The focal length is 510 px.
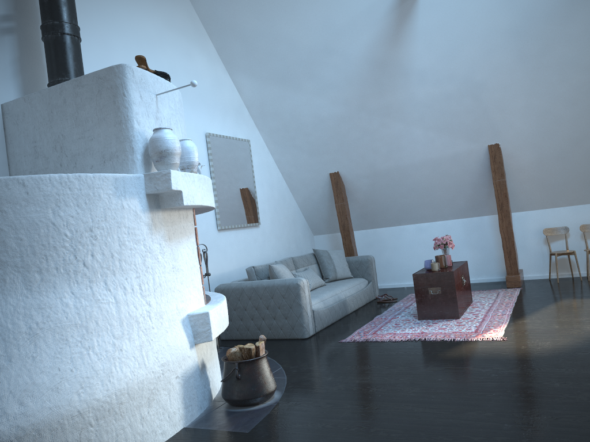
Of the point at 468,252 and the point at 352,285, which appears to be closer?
the point at 352,285

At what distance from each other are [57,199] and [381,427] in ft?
7.05

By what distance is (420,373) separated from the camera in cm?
362

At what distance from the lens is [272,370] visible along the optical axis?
13.7 feet

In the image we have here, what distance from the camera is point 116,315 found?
2.87 metres

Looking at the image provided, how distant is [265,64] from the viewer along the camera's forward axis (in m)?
6.59

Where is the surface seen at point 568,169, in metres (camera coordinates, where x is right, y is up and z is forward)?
(3.47, 0.65, 6.47)

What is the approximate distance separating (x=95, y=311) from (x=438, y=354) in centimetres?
261

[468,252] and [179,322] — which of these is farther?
[468,252]

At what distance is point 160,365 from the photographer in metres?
3.02

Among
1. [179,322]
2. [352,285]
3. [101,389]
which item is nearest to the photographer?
[101,389]

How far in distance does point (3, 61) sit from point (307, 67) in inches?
139

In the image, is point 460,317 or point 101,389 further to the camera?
point 460,317

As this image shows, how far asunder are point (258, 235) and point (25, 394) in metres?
4.76

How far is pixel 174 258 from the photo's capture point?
134 inches

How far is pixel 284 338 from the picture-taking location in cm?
526

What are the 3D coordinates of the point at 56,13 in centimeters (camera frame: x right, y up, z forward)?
(-183, 160, 393)

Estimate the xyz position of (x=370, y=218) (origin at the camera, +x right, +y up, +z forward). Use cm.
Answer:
(117, 3, 798)

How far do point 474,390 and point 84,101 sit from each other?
3.10m

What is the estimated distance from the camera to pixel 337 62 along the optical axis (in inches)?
248

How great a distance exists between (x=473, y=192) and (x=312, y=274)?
2594mm

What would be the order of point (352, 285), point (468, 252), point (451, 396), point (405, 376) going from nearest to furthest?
point (451, 396)
point (405, 376)
point (352, 285)
point (468, 252)

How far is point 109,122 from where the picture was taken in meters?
3.27
